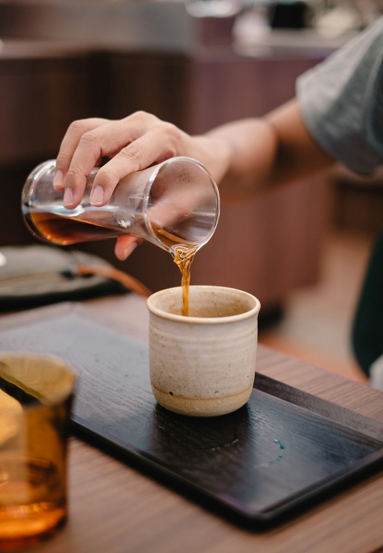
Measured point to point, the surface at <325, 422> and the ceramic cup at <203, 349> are nine centimetres apart.
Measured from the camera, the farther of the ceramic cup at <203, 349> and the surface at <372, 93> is the surface at <372, 93>.
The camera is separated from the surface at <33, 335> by eighty centimetres.
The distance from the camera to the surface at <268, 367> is seventy-five centimetres.
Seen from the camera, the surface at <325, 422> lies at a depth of sixty-six centimetres.
